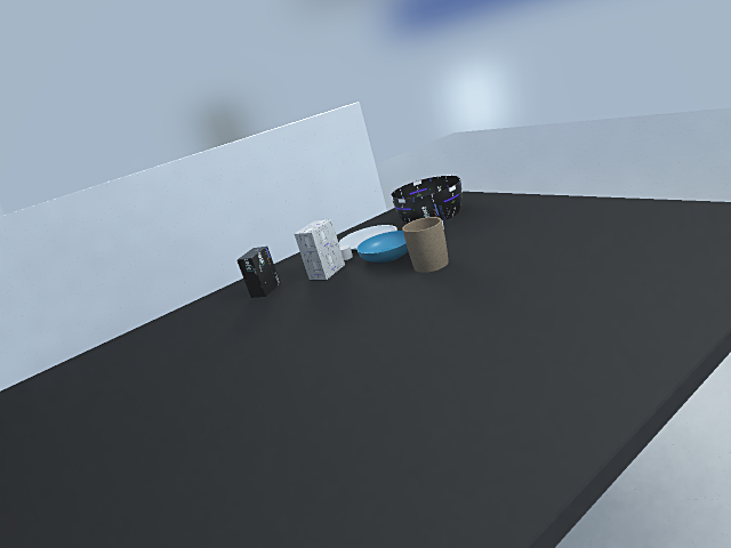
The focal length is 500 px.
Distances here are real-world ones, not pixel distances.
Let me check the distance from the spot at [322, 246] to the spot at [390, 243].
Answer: Roughly 0.158 m.
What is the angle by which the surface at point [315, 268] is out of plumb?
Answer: Roughly 0 degrees.
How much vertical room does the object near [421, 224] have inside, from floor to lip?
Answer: Roughly 0.076 m.
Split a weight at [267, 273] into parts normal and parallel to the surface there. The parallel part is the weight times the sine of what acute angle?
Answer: Roughly 90 degrees.
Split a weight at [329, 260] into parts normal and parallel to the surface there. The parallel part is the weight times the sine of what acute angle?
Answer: Roughly 90 degrees.
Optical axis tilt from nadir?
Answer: Roughly 69 degrees.
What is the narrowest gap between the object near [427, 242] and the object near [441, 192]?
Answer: Roughly 0.164 m.
